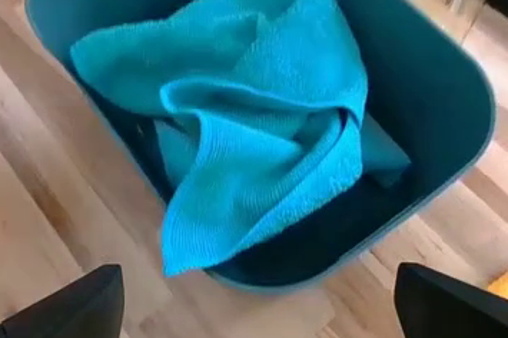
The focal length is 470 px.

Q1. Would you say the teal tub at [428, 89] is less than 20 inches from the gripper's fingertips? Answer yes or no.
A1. yes

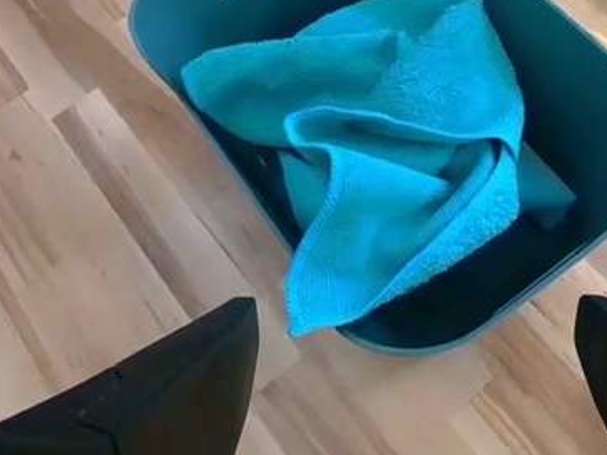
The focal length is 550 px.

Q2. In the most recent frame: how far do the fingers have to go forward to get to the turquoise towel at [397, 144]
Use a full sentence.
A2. Looking down the gripper's axis, the fingertips are behind the turquoise towel at [397, 144] by 6.3 inches.

